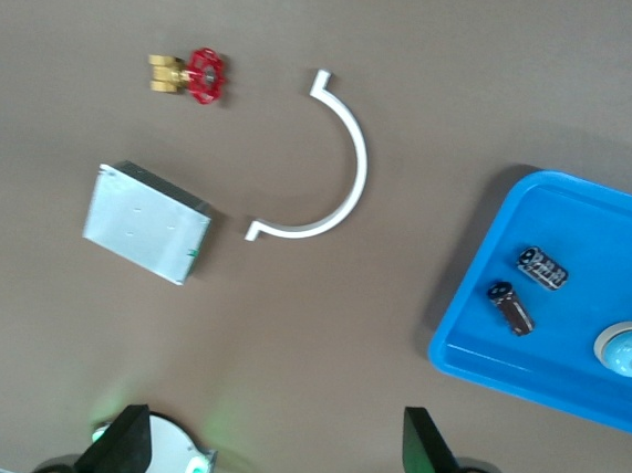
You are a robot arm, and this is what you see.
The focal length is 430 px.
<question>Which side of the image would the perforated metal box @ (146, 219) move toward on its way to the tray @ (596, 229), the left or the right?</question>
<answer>right</answer>
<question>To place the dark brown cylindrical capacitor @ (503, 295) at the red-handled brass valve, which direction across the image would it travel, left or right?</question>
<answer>left</answer>
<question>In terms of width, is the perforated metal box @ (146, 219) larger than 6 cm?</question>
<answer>Yes.</answer>
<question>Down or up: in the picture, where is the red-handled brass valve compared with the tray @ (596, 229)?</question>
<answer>up</answer>
